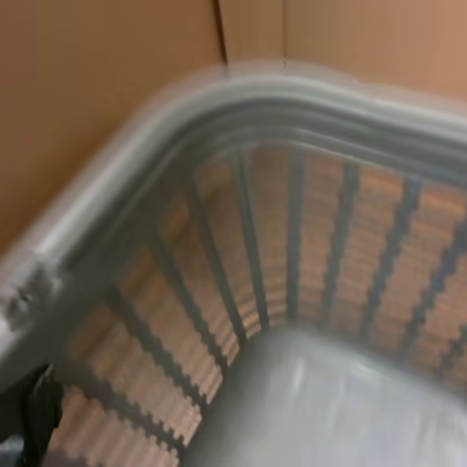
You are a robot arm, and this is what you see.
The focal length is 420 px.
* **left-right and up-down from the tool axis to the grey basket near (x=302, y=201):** 21 mm right, then 28 mm down
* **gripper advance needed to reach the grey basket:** 183 mm
